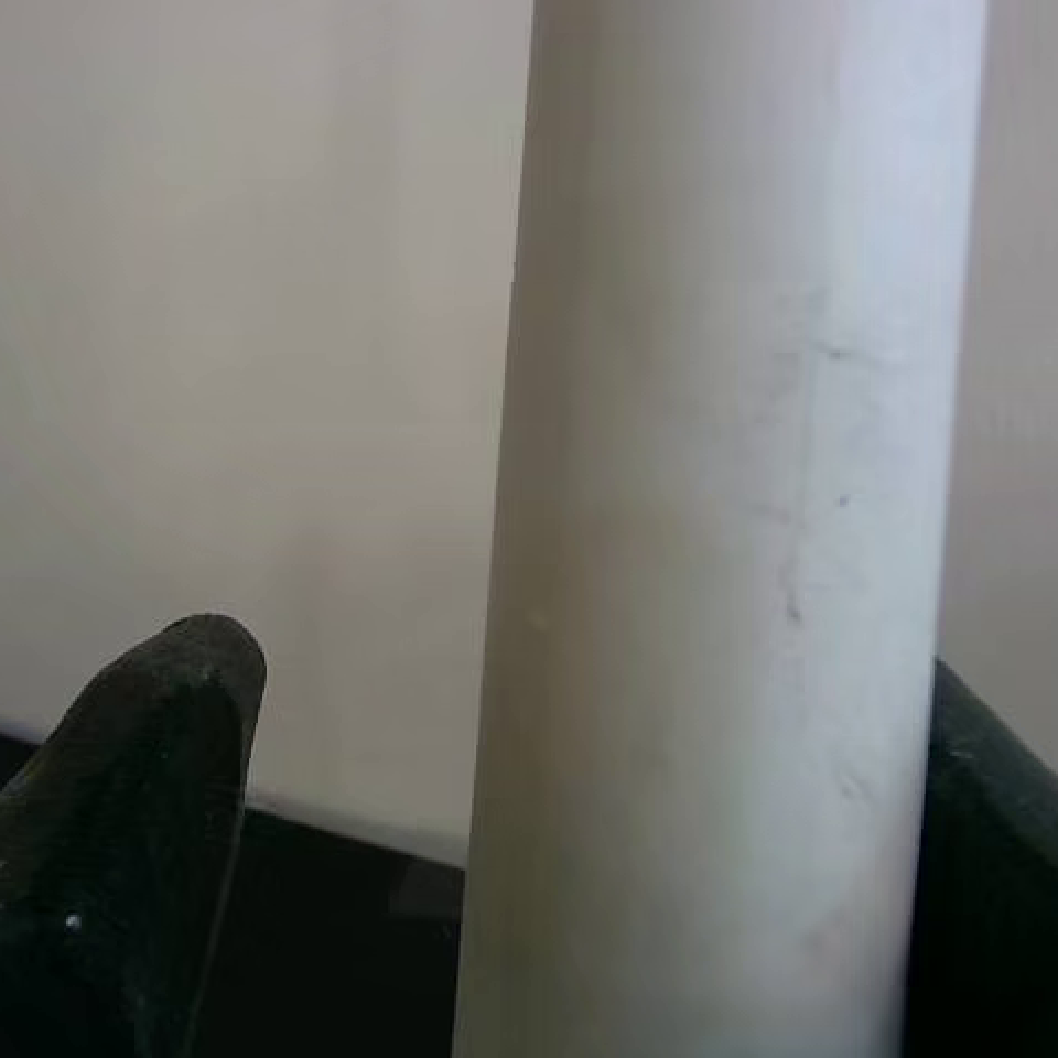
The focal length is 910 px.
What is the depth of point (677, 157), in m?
0.061
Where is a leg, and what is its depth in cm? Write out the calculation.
Pixel: (715, 554)
Edges: (497, 511), (941, 546)
Apparent span = sqrt((941 - 497)^2 + (546 - 511)^2) = 445 px
True span: about 3.2 cm
Distance from the camera = focal length * true span / apparent span = 910 * 3.2 / 445 = 6.5 cm
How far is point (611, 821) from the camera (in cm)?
6.1
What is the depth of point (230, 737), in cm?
8.3
